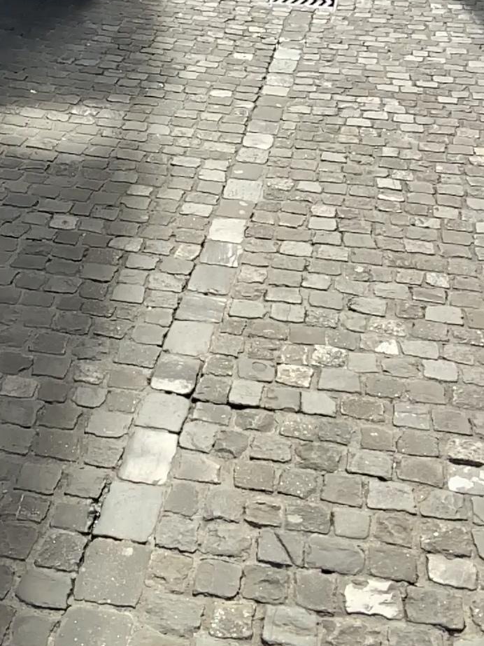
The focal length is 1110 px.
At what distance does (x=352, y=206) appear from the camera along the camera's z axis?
12.4 ft

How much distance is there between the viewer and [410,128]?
4.47 meters

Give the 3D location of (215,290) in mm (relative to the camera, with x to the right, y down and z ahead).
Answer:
(-75, -93, 3208)

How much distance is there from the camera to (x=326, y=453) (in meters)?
2.57

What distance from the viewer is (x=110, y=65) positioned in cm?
487

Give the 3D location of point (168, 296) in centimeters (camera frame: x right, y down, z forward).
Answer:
(-21, -8, 316)

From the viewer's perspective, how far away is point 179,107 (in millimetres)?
4522

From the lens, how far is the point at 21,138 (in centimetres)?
411

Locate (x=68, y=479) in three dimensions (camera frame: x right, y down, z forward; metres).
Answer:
(-0.37, 0.33, 2.43)

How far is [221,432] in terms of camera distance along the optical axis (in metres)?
2.61

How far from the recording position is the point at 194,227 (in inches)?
140

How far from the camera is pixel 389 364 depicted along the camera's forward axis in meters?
2.92
